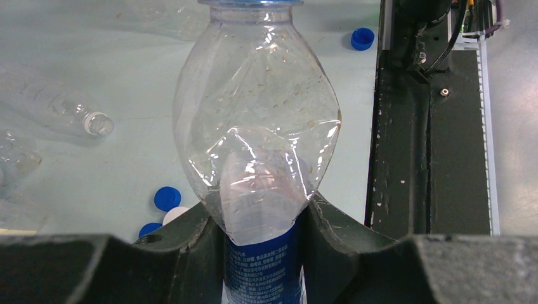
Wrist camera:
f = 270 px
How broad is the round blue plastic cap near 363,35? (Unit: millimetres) Approx. 30 millimetres.
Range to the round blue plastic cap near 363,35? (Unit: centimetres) Approx. 37.9 centimetres.
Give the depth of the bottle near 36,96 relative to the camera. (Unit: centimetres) Approx. 35.9 centimetres.
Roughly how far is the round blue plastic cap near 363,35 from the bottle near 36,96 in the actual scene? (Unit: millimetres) Approx. 450 millimetres.
